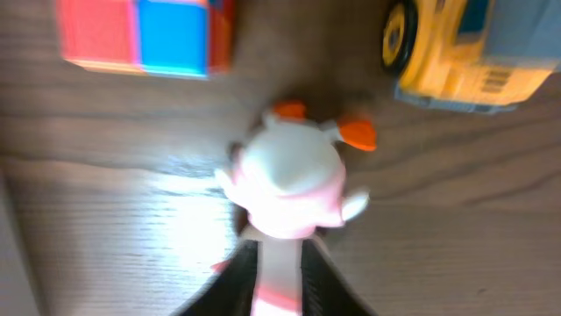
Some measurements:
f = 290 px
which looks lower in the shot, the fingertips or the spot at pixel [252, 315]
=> The spot at pixel [252, 315] is lower in the shot.
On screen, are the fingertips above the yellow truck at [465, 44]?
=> No.
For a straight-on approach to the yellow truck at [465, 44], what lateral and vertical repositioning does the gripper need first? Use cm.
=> The lateral and vertical move bringing the gripper in line with the yellow truck at [465, 44] is 6.3 centimetres to the right and 6.6 centimetres up.
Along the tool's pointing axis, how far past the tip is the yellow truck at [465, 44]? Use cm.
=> The gripper's remaining advance to be level with the yellow truck at [465, 44] is 3.1 centimetres.
